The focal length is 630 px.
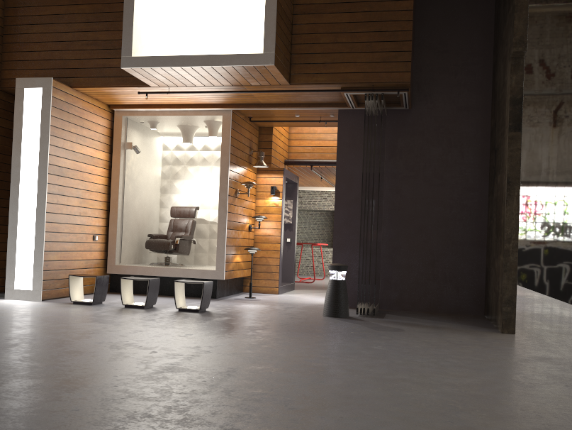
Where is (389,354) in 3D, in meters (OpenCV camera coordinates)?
(0.90, 1.21, 5.44)

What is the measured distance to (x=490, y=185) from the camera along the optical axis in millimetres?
8943

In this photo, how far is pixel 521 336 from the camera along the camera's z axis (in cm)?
699

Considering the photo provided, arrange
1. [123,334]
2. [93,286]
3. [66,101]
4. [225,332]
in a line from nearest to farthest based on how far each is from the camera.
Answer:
[123,334] → [225,332] → [66,101] → [93,286]

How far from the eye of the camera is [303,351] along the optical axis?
5.40 meters

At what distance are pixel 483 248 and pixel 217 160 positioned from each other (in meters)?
5.10

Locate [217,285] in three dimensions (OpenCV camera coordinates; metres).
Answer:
(-1.10, 1.14, 10.11)

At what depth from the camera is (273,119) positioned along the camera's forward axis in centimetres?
1090

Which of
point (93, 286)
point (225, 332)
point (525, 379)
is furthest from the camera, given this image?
point (93, 286)

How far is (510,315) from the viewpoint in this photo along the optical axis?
23.6 feet

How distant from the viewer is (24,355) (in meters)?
4.69

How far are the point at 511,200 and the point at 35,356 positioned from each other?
17.4ft

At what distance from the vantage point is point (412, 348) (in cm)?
585

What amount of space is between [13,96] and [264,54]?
4.49 metres

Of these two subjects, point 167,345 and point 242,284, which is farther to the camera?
point 242,284

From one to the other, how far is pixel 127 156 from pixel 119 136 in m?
0.38

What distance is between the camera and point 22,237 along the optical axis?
28.5 feet

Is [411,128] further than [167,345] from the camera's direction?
Yes

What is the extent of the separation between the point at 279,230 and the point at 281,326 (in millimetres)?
4547

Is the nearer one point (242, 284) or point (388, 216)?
point (388, 216)

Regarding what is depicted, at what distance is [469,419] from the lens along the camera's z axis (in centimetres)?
342

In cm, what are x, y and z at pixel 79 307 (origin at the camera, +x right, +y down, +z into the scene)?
(-264, 119, 801)

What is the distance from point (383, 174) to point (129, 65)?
3.78 meters
